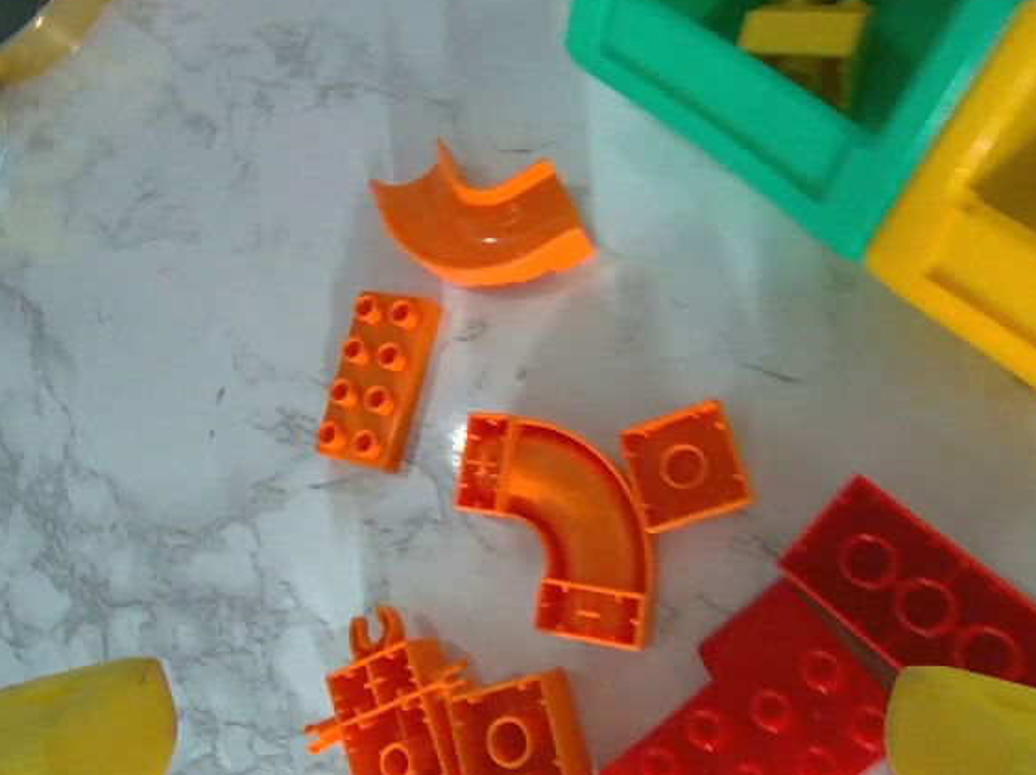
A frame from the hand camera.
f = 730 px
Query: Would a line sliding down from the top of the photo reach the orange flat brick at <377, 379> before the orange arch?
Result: no
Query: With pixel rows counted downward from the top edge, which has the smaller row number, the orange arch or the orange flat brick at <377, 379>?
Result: the orange arch
